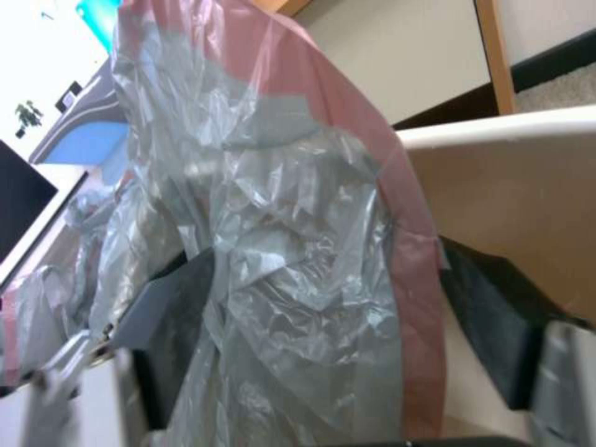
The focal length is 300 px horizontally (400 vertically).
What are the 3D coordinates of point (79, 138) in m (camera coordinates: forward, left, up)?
(4.776, 3.481, 1.041)

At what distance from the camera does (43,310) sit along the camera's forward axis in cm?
76.0

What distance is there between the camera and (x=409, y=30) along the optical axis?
0.323 m

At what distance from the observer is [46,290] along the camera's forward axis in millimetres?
773

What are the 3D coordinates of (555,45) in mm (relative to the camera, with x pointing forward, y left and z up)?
(616, -525, 277)

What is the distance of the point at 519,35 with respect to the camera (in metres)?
0.619

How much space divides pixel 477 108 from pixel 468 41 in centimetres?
6.7

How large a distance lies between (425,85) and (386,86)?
45 mm

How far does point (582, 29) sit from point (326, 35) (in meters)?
0.584

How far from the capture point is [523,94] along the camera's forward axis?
66.3cm

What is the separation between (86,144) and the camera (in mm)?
4859

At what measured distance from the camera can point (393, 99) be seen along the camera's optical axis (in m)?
0.380

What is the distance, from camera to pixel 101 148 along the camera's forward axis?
16.297 feet

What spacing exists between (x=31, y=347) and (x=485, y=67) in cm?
99.4

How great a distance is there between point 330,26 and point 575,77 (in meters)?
0.595

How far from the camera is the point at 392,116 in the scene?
396 millimetres

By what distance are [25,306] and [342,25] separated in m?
0.876

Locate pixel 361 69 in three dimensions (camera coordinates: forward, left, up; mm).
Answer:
(366, -75, 142)
